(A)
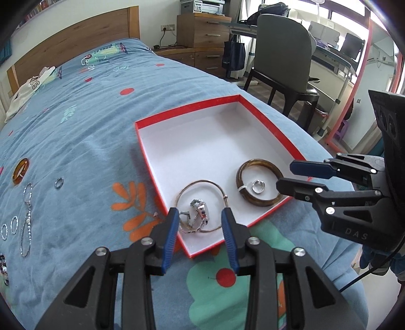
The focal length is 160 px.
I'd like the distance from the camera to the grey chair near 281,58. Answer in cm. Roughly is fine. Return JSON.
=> {"result_cm": 63}
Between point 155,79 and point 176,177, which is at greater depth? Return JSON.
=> {"result": "point 155,79"}
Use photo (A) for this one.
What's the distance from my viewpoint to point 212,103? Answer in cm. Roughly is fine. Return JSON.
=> {"result_cm": 26}
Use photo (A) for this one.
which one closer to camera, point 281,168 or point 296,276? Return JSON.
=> {"result": "point 296,276"}
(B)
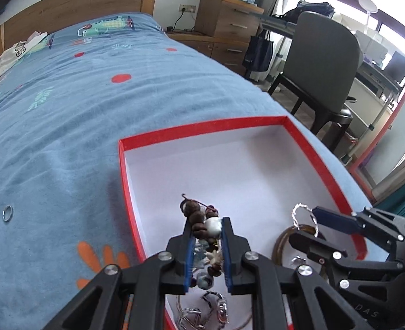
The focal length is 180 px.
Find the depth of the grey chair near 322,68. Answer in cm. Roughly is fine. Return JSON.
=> {"result_cm": 60}
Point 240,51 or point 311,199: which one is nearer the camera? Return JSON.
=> {"result": "point 311,199"}
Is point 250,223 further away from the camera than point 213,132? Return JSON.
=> {"result": false}
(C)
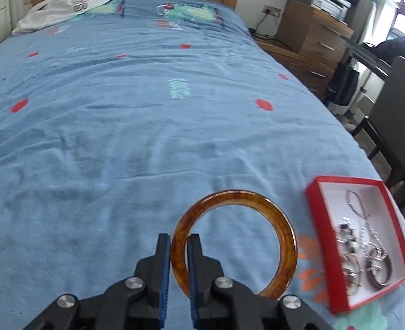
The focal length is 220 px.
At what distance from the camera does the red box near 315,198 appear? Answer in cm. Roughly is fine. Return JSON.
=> {"result_cm": 30}
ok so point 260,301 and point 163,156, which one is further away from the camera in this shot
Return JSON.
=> {"result": "point 163,156"}
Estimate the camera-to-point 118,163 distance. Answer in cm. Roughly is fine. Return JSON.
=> {"result_cm": 29}
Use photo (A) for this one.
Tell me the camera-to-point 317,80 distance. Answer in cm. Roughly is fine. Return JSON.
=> {"result_cm": 72}
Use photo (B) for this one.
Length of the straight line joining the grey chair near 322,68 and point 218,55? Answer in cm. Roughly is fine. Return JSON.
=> {"result_cm": 105}
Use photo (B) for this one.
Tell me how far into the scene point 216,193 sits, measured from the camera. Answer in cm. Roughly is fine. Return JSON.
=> {"result_cm": 17}
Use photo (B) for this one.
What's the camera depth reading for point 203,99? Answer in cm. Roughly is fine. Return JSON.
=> {"result_cm": 28}
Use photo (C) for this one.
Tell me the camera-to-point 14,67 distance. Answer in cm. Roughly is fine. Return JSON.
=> {"result_cm": 46}
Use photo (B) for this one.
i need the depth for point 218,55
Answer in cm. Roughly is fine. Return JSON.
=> {"result_cm": 140}
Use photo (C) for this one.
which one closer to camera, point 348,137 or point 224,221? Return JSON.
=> {"result": "point 224,221"}
